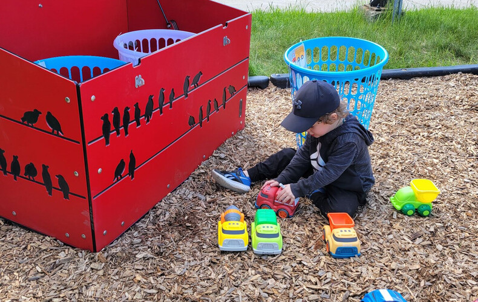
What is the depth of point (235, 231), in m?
2.34
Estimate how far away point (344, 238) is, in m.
2.33
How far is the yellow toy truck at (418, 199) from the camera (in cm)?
264.5
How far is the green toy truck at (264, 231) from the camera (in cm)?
233.2
